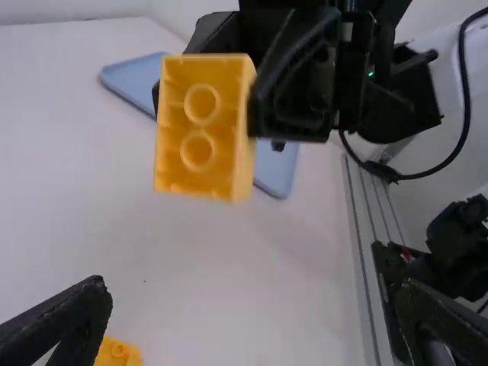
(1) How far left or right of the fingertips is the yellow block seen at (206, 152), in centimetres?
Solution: 1.5 cm to the left.
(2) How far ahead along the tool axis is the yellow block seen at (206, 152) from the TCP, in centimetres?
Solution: 2.6 cm.
